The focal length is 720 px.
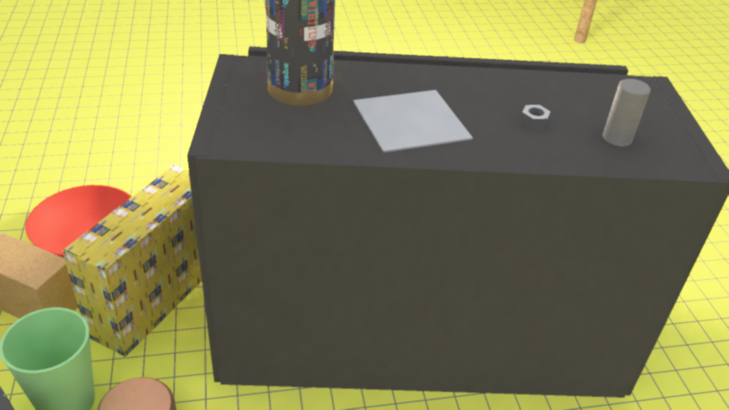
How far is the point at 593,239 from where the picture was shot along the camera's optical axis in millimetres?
724

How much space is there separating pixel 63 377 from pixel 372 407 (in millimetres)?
349

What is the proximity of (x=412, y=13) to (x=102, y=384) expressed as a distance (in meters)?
1.175

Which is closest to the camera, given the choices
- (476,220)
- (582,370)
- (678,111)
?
(476,220)

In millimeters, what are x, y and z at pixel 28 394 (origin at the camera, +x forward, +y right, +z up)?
(774, -362, -204)

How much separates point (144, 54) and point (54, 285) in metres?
0.728

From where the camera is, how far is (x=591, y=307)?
789 millimetres

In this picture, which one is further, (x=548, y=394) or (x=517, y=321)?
(x=548, y=394)

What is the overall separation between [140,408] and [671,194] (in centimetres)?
60.6

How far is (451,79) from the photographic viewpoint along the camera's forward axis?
2.624ft

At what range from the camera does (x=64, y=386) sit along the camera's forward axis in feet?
2.524

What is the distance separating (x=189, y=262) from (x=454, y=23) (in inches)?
39.20

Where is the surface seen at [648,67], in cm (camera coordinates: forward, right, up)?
(157.9, 62.6, 30.2)

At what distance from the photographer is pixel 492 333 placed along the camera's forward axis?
0.815 metres

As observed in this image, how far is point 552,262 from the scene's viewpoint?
0.745 meters

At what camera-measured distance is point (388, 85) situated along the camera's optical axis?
2.565 feet

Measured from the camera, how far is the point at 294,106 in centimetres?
73.6

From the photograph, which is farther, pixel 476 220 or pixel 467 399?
pixel 467 399

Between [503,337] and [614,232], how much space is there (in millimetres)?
185

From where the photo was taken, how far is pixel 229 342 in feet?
2.705

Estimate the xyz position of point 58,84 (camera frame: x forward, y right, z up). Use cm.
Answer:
(138.3, -59.0, 23.3)

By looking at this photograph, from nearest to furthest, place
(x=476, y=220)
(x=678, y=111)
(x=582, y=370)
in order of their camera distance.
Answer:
(x=476, y=220) → (x=678, y=111) → (x=582, y=370)

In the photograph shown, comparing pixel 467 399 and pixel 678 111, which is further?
pixel 467 399
